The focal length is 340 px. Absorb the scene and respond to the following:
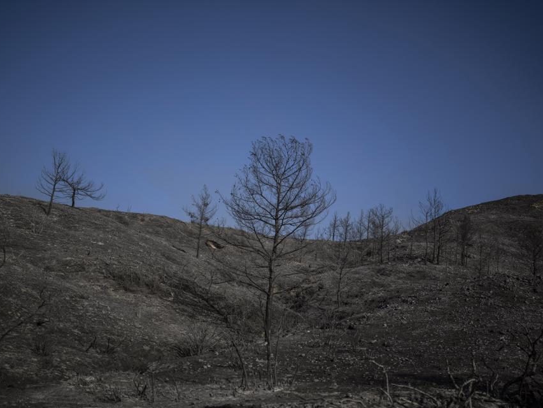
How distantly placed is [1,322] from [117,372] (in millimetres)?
3355

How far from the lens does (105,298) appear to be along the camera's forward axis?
13.3 meters

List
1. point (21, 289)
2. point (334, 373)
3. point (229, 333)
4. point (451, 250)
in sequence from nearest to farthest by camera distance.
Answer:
point (334, 373) → point (21, 289) → point (229, 333) → point (451, 250)

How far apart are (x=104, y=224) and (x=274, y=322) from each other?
13.6 meters

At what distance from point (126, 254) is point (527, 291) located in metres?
19.1

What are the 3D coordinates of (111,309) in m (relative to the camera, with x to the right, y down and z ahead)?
(-5.76, 3.80, 12.24)

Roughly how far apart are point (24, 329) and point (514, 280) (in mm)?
18984

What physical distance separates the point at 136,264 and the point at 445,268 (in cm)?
2379

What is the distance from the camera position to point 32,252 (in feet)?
49.4

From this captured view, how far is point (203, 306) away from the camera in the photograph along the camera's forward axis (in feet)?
52.7

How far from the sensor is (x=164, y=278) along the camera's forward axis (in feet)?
56.0

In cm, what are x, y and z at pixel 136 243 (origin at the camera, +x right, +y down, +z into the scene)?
(-851, 248, 2141)

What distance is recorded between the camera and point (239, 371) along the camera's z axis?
800cm

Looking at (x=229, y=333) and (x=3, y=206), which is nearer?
(x=229, y=333)

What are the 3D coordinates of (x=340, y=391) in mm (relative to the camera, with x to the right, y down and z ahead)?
(1162, 3124, 5621)

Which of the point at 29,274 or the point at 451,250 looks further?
the point at 451,250

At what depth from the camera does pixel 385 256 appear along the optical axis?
37838 millimetres

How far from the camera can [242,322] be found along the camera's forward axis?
1383 cm

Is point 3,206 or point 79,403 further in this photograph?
point 3,206

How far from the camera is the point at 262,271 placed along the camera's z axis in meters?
27.9

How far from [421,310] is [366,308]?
14.0 feet

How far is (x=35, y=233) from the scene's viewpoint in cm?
1715

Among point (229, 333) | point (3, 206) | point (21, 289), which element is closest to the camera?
point (21, 289)
